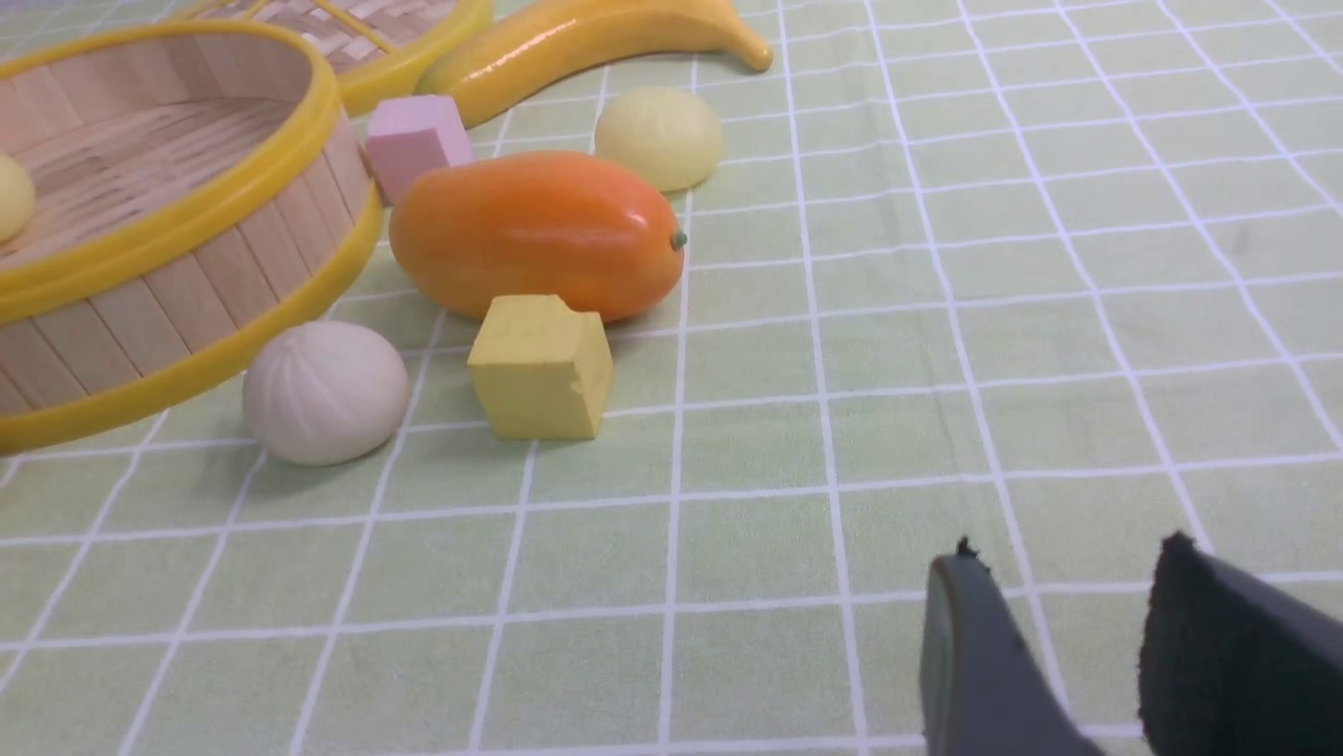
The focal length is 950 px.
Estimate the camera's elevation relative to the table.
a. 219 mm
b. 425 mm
a
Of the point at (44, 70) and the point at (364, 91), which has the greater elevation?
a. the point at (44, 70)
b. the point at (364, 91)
a
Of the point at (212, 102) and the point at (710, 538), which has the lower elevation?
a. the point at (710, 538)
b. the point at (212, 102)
a
